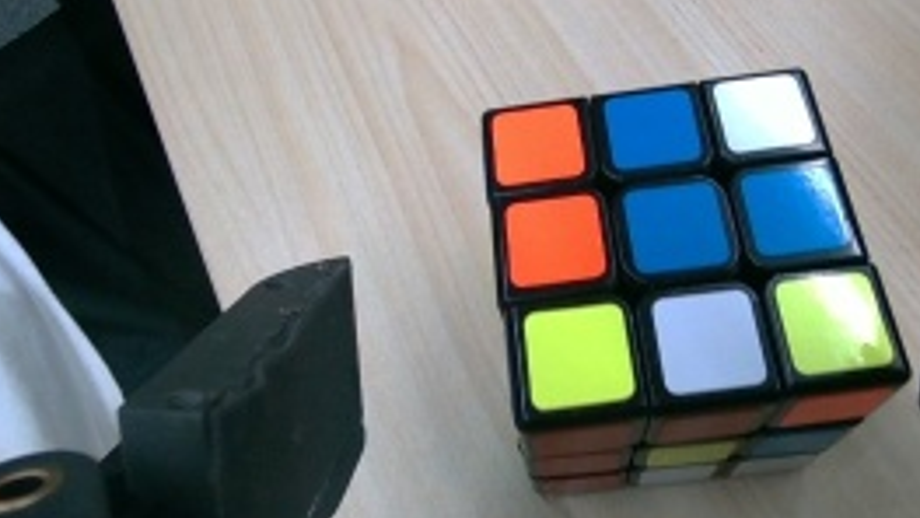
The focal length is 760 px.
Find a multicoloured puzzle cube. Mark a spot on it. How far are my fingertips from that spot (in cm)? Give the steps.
Where the fingertips would meet: pixel (632, 292), depth: about 11.2 cm
Multicoloured puzzle cube: pixel (704, 348), depth: about 10.8 cm
Ahead = object depth - fingertip depth = 10.8 - 11.2 = -0.4 cm
Right of the fingertips: about 1.0 cm
Down from the fingertips: about 0.8 cm
Total distance = sqrt(ahead^2 + right^2 + down^2) = sqrt((-0.4)^2 + 1.0^2 + 0.8^2) = 1.3 cm
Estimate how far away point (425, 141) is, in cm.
19.6
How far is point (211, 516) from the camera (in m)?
0.062
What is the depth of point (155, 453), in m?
0.062
